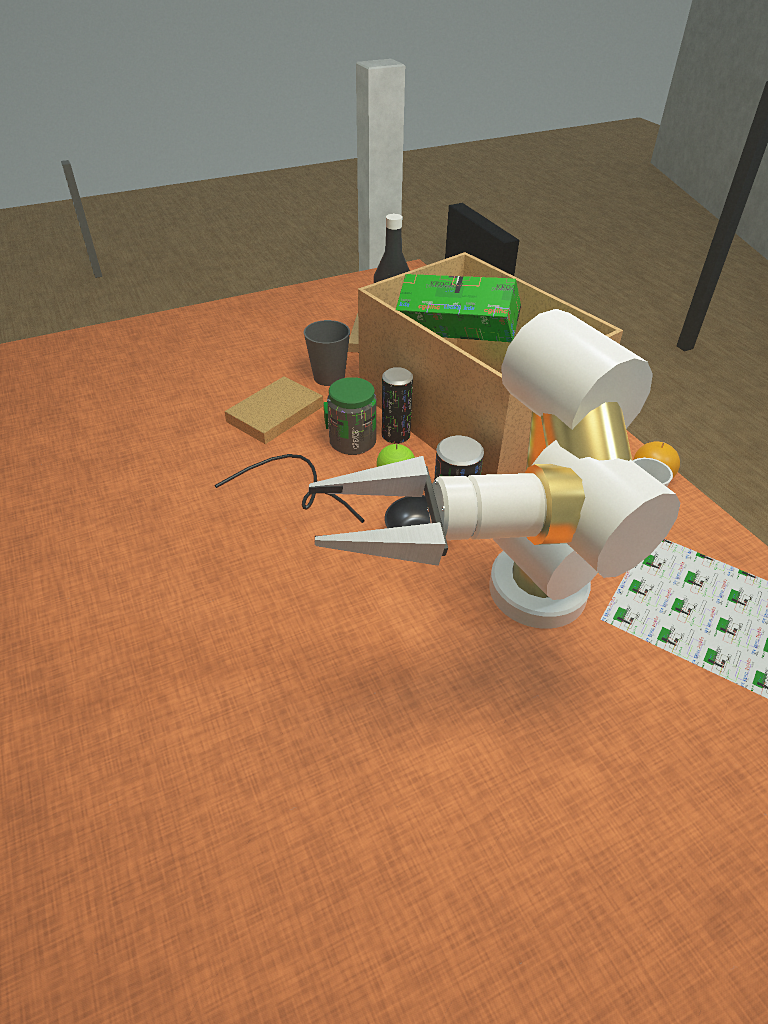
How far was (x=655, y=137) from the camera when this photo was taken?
583.5cm

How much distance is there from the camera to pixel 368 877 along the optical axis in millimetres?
730

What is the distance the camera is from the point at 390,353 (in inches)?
48.56

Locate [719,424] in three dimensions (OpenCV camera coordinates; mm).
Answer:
(1410, -368, 2901)

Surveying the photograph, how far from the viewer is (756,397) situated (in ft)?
10.00

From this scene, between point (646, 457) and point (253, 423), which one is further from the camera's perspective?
point (253, 423)

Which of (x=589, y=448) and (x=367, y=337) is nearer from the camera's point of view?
(x=589, y=448)

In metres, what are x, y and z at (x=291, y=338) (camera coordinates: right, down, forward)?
(-0.205, -0.385, 1.532)

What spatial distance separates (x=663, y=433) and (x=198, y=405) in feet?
7.03

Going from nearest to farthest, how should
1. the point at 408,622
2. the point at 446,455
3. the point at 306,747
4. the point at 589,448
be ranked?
the point at 589,448 → the point at 306,747 → the point at 408,622 → the point at 446,455

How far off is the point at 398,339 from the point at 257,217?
375.8cm

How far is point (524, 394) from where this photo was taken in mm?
748

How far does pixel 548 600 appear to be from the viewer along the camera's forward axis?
0.96 meters

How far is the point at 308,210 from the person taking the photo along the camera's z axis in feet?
15.02

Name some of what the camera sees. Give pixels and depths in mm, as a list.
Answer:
- can (396, 405): 1199 mm
- cup (327, 354): 1335 mm

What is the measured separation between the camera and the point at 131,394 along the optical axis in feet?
4.49

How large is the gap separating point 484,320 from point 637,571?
18.41 inches

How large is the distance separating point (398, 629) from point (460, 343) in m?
0.74
